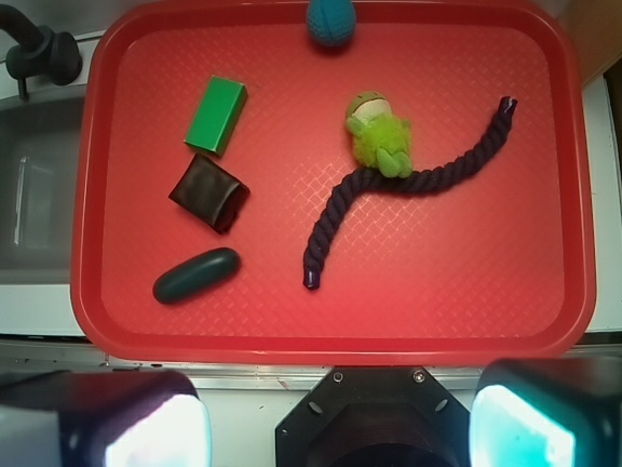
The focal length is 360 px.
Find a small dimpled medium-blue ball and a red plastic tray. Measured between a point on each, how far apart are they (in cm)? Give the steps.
Small dimpled medium-blue ball: pixel (332, 22), depth ≈ 27.5 cm
Red plastic tray: pixel (336, 331), depth ≈ 28.4 cm
Difference across the image ≈ 24.7 cm
Depth difference = 28.4 - 27.5 = 0.9 cm
Total distance = sqrt(difference across the image^2 + depth difference^2) = sqrt(24.7^2 + 0.9^2) = 24.7 cm
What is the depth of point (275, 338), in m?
0.284
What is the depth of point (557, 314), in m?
0.282
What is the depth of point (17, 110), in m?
0.318
